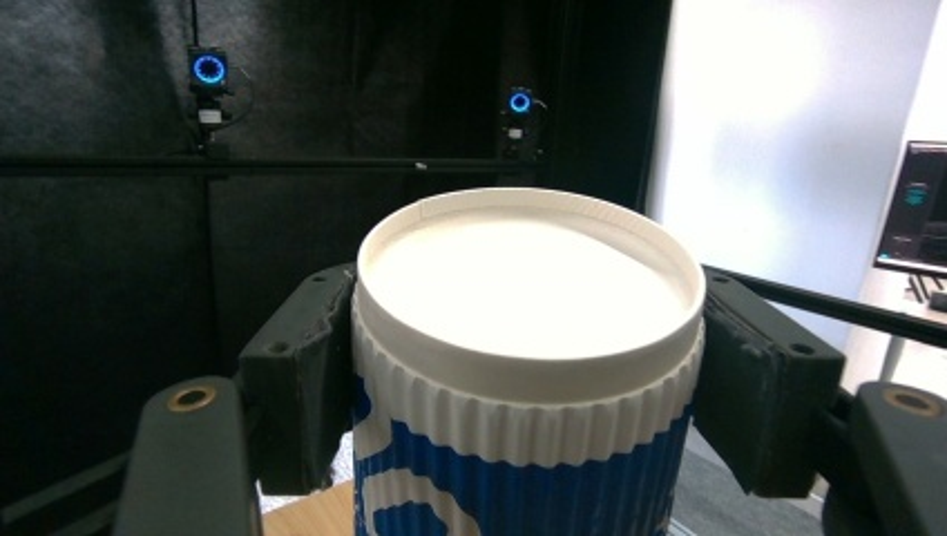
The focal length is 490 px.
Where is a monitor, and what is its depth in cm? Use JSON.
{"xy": [921, 206], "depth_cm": 130.1}
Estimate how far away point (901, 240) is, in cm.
133.9
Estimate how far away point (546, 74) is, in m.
1.572
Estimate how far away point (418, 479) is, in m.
0.068
